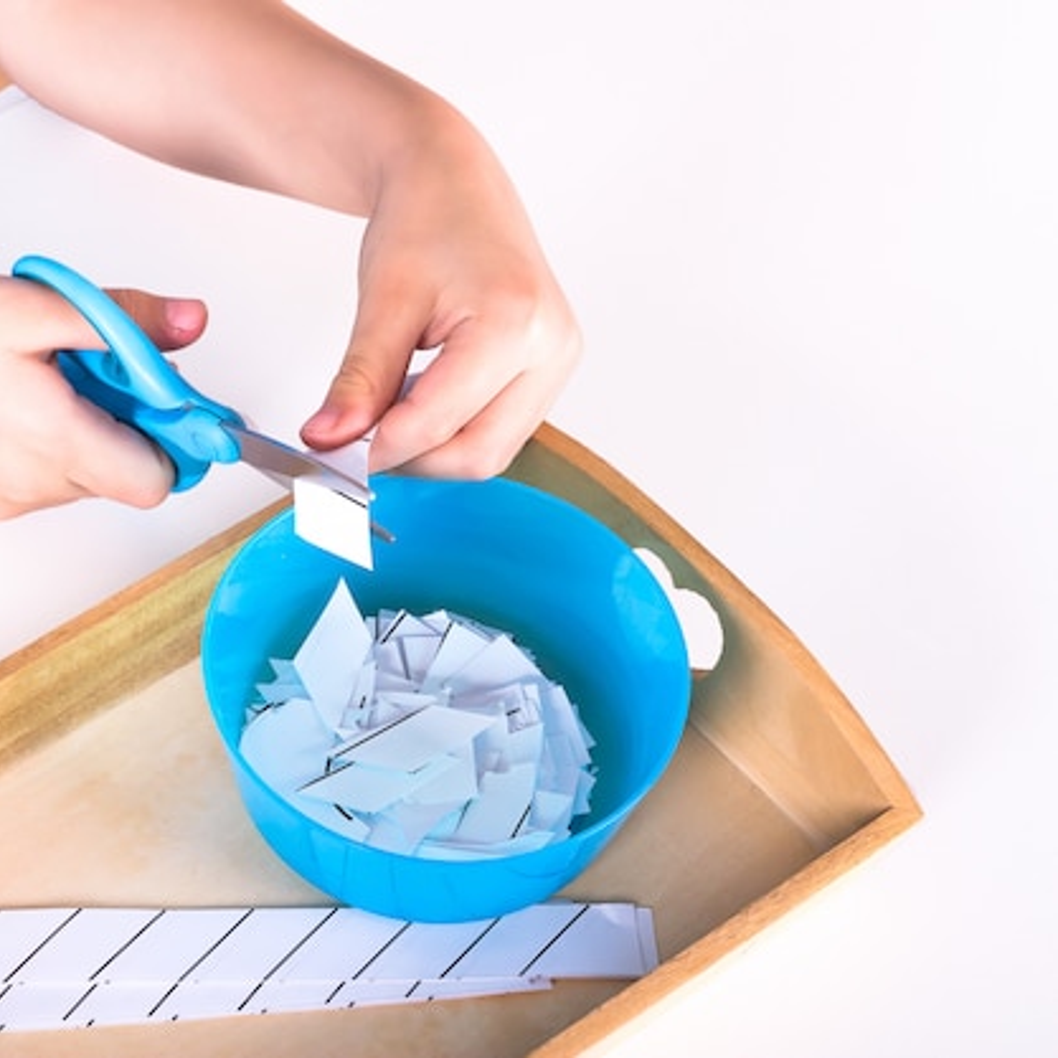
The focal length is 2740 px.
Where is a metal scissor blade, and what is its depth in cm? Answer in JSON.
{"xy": [300, 468], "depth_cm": 68.6}
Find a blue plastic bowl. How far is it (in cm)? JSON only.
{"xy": [498, 589], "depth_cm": 76.4}
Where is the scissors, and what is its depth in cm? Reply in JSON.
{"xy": [168, 397], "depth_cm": 70.0}
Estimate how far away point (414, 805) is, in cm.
70.6
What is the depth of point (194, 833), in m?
0.727
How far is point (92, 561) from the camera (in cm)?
77.6
